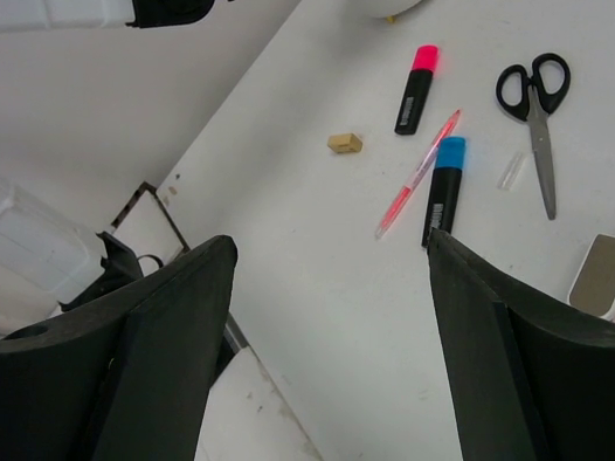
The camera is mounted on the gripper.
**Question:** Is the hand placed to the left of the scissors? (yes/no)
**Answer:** Yes.

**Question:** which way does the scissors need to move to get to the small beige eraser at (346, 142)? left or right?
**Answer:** Left.

